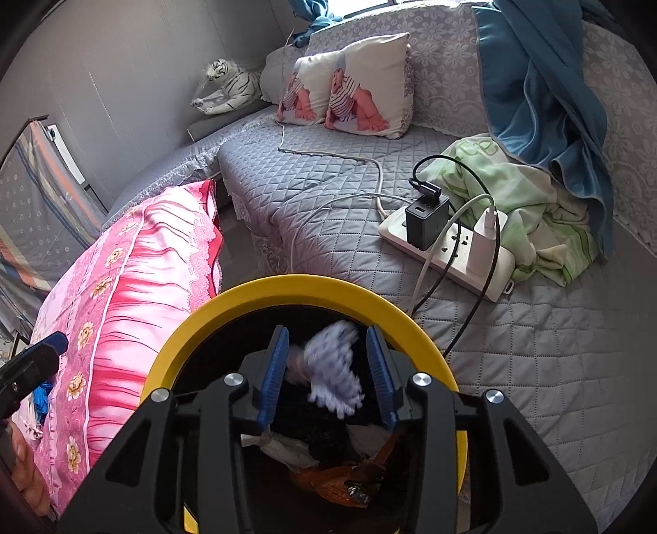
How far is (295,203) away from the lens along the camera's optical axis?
514 mm

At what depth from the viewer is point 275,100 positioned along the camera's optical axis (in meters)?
1.630

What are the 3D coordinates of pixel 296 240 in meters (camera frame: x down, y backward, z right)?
(-0.050, -0.468, -0.060)

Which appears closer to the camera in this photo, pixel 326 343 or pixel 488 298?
pixel 326 343

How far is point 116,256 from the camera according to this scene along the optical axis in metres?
0.325

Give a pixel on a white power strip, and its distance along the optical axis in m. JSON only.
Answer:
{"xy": [448, 242], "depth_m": 0.306}

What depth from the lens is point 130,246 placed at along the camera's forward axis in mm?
342

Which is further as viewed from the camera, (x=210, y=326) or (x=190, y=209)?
(x=190, y=209)

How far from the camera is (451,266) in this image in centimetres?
28.3

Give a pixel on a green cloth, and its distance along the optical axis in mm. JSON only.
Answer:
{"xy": [530, 206], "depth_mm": 268}

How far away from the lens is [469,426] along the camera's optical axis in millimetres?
63

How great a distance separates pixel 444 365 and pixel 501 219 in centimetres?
18.8

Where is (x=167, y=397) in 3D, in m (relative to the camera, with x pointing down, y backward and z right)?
(0.043, -0.062, -0.053)

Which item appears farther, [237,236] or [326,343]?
[237,236]

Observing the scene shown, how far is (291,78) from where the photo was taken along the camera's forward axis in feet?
3.276

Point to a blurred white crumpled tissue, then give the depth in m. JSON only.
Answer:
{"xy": [335, 370], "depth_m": 0.183}

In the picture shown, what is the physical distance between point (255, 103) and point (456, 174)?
200.6cm

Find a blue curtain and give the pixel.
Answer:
(546, 95)

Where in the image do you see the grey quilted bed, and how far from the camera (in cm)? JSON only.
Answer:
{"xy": [337, 230], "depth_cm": 41.4}

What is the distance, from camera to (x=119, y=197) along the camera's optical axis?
1400 mm

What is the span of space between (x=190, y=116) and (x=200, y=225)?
2.029 metres

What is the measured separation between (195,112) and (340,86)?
176.6 cm
